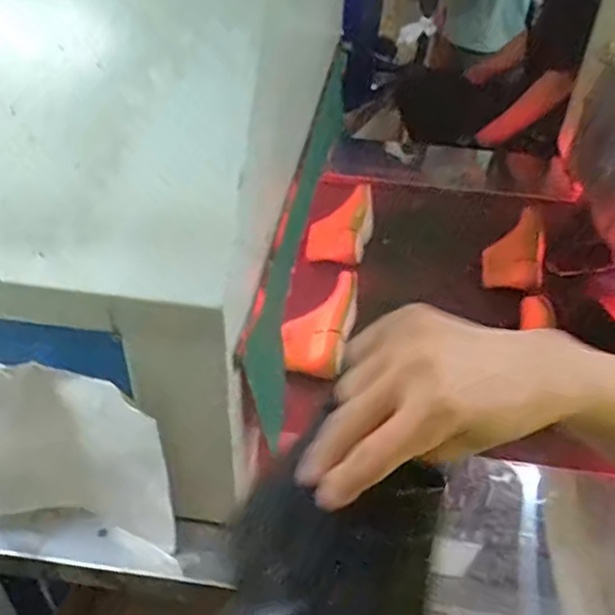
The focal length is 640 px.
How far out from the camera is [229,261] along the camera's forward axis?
1.817ft

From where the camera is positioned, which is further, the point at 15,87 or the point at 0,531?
the point at 0,531

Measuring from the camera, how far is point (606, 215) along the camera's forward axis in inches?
41.13

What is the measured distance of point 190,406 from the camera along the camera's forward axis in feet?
2.144

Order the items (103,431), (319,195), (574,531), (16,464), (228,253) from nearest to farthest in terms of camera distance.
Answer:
1. (228,253)
2. (103,431)
3. (16,464)
4. (574,531)
5. (319,195)

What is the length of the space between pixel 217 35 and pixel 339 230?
0.708 metres

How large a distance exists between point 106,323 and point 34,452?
213mm

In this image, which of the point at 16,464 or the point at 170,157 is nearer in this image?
the point at 170,157

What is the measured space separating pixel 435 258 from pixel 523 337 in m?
1.300

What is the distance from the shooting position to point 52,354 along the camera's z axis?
24.83 inches

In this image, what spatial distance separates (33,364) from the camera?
2.005ft

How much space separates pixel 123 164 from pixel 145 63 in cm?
9.4

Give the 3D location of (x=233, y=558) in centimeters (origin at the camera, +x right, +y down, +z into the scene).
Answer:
(-8.9, 30.2, 76.3)

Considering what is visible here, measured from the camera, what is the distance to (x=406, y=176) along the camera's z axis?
1485 mm

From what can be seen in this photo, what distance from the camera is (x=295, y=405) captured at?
93.1cm

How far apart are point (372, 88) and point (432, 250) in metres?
0.838

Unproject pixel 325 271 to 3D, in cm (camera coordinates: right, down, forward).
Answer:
(3.7, -7.3, 126.8)

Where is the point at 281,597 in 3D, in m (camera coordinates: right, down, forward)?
(-0.031, 0.343, 0.754)

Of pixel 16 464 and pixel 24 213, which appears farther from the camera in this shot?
pixel 16 464

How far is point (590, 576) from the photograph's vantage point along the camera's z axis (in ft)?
3.333

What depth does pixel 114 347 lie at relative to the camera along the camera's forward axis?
2.012 feet

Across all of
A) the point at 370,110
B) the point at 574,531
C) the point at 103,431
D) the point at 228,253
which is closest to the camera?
the point at 228,253

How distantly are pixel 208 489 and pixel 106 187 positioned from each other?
360 millimetres
